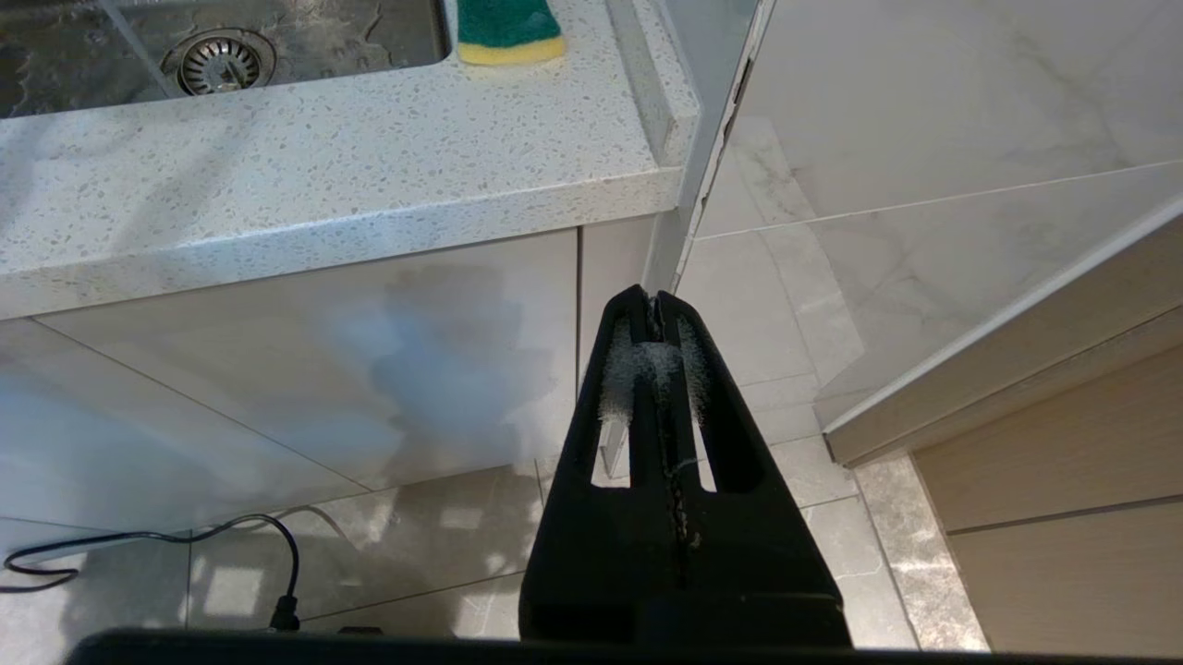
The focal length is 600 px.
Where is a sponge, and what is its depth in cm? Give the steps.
Location: (506, 26)
Endpoints: (457, 33), (561, 33)
Size in pixels = 561 − 457 = 104 px
Physical size ≈ 5.8 cm
Distance from the camera = focal length × physical size ÷ size in pixels = 600 × 5.8 ÷ 104 = 33.5 cm
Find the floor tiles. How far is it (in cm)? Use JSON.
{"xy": [794, 351], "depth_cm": 60.3}
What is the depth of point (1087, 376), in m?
0.629
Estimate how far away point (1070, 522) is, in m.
0.757
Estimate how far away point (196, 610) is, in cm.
92.8
